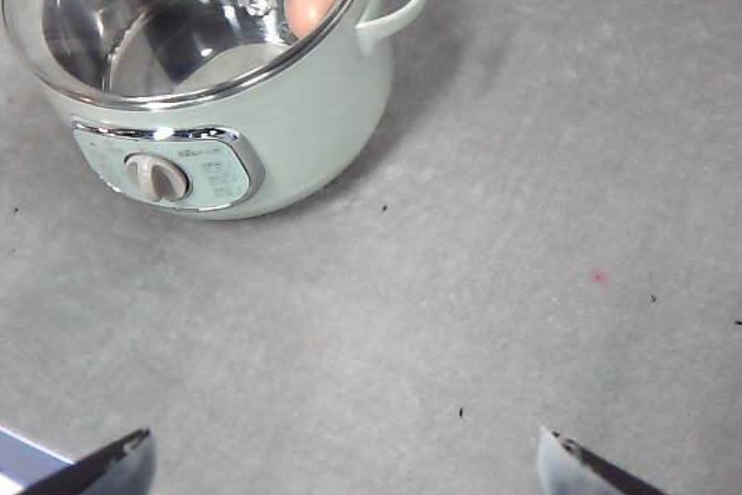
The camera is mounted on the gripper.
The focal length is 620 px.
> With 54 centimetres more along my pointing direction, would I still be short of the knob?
No
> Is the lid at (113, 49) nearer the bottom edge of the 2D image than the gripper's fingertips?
No
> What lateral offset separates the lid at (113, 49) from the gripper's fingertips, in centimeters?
left 17.7
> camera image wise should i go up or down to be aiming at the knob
up
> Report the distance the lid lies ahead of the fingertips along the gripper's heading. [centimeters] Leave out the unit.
38.2
